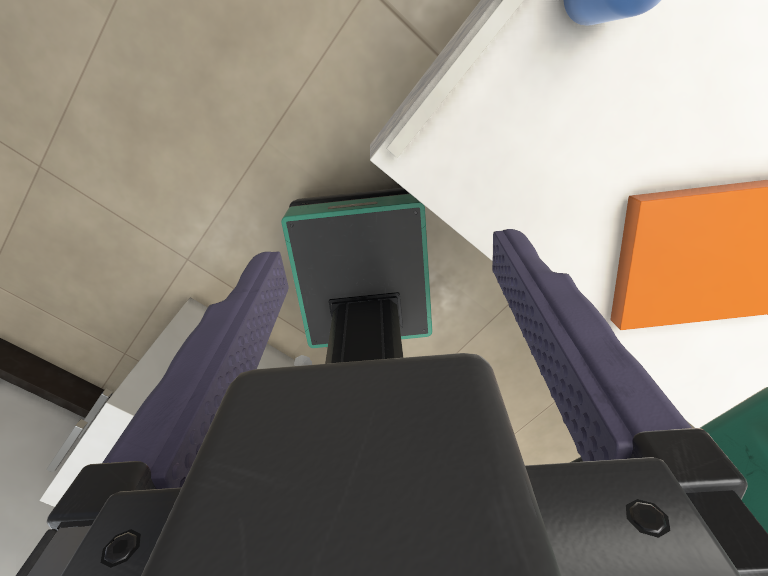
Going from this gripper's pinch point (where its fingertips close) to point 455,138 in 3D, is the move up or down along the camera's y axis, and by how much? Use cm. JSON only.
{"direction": "up", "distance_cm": 19.9}

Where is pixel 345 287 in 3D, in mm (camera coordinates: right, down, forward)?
(-114, -1, 1272)

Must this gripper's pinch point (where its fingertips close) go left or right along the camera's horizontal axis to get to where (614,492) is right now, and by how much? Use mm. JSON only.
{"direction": "right", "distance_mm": 29}

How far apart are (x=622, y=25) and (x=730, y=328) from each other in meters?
0.553

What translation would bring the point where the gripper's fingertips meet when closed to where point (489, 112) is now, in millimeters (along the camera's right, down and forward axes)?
(143, -230, 422)

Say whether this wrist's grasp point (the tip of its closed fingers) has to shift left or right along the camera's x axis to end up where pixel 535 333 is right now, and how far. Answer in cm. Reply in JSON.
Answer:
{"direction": "right", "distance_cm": 4.0}

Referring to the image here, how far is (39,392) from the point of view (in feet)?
5.143

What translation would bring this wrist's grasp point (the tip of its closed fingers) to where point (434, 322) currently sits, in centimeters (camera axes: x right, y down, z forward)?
(18.8, 14.0, 145.1)

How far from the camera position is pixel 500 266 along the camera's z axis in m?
0.154

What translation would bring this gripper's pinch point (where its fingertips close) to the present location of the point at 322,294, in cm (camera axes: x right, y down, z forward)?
(-18.4, 3.0, 111.2)

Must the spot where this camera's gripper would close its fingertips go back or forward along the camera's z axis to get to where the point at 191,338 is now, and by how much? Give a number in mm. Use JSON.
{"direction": "back", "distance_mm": 51}

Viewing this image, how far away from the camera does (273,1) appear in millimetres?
1152

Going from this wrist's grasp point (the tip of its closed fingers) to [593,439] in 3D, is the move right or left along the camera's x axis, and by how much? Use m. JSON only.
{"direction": "right", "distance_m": 0.040}

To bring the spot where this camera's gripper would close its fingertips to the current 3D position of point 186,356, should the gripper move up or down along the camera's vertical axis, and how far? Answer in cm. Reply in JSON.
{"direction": "down", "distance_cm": 2.8}

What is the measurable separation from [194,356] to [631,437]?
9.8cm

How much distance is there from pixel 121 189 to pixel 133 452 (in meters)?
1.540

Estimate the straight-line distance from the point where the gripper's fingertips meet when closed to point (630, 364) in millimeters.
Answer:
96

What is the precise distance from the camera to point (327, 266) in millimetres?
1240

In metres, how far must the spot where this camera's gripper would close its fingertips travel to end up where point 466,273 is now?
1.394

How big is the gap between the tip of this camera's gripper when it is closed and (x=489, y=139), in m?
0.503
